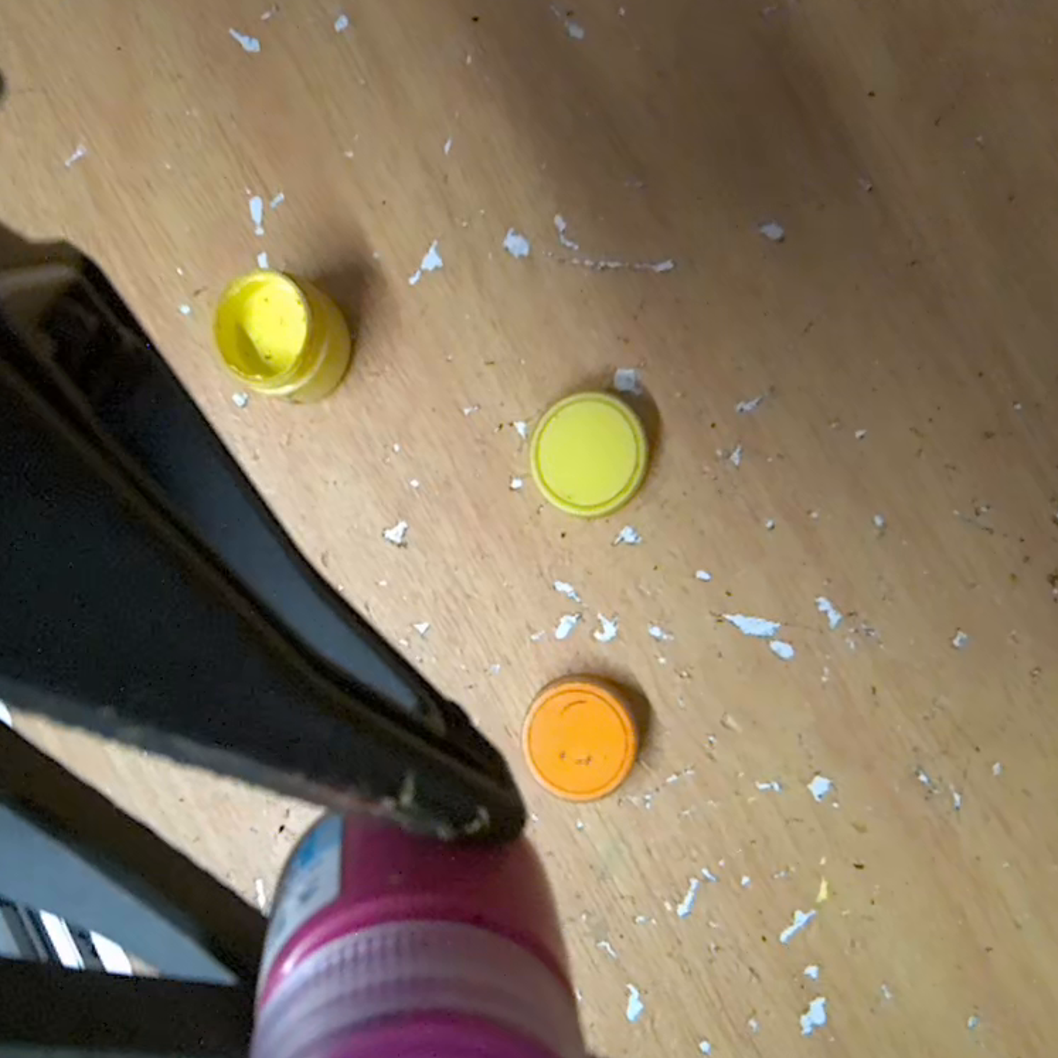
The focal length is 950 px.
**Work out how far the yellow lid located at (587, 439) is from the camera's viewpoint.**
Around 265mm

**Work out how far the orange lid located at (577, 723) is from the camera's viewpoint.**
Around 271mm

**check: width of the orange lid located at (577, 723) < 14mm?**
No

**Judging by the image, how wide do you think the yellow lid located at (587, 439) is?**
Around 32mm

**If you stretched a string from the orange lid located at (577, 723) straight to the yellow lid located at (587, 439), how long would it be?**
Around 75mm

